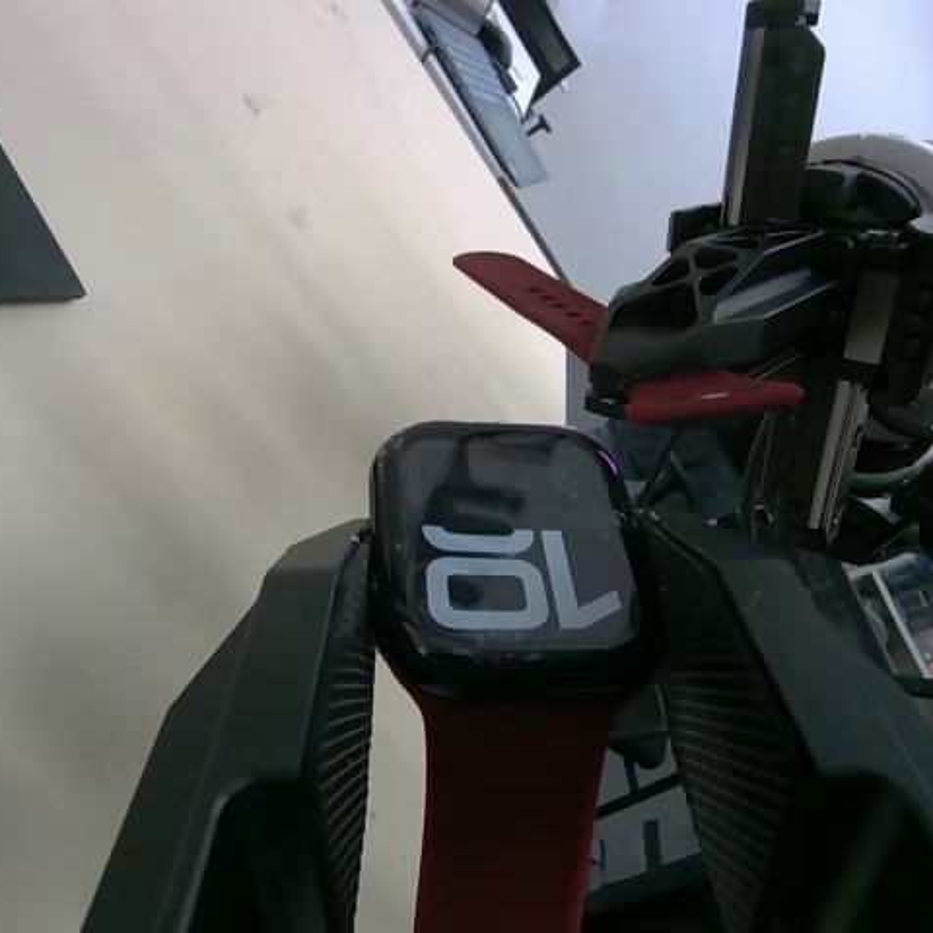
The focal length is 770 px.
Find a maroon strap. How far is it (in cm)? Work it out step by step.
Location: (512, 766)
Endpoints: (426, 811), (593, 811)
Span in pixels = 593 - 426 = 167 px
Physical span ≈ 2.0 cm
Depth = focal length * physical span / span in pixels = 770 * 2.0 / 167 = 9.2 cm
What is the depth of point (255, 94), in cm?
30.7
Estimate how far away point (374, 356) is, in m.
0.280
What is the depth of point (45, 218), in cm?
17.9
